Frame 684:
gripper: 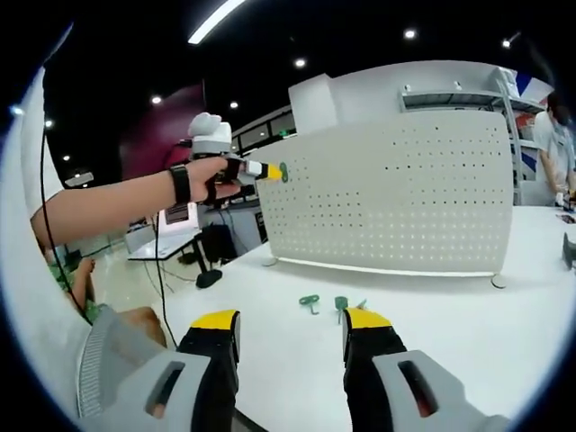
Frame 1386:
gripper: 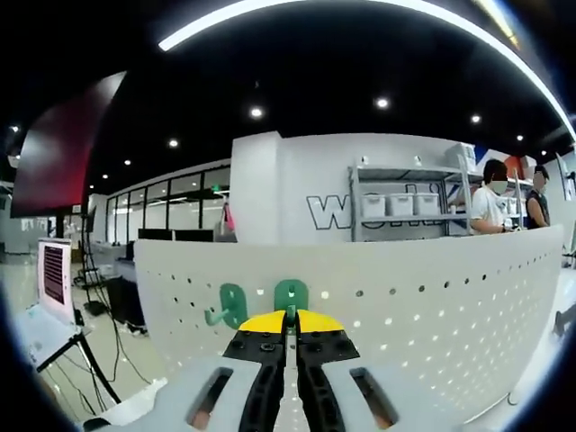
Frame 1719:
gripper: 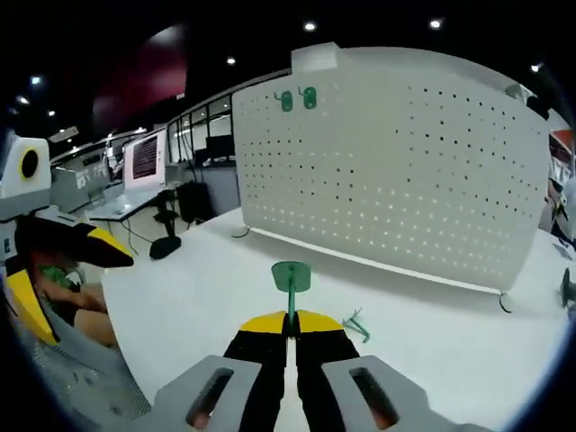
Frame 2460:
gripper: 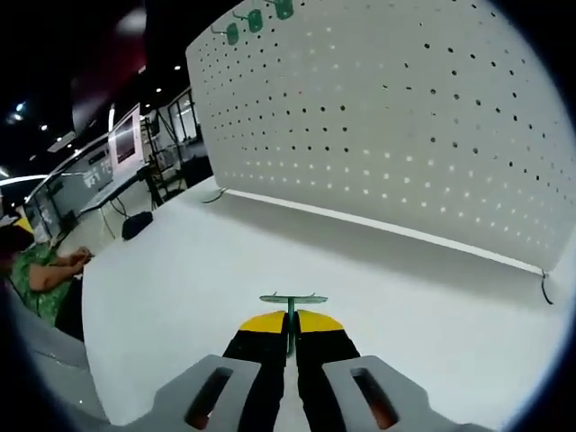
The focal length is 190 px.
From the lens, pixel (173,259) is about 0.248 m away.
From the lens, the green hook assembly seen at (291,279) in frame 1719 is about 0.126 m away.
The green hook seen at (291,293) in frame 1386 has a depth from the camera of 0.129 m.
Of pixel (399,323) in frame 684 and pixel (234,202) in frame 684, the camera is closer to pixel (399,323) in frame 684.
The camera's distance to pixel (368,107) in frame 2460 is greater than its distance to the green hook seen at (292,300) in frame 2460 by 0.044 m.
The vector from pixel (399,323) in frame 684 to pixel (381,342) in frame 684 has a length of 0.277 m.
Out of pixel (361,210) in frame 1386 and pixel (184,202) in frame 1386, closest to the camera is pixel (361,210) in frame 1386.
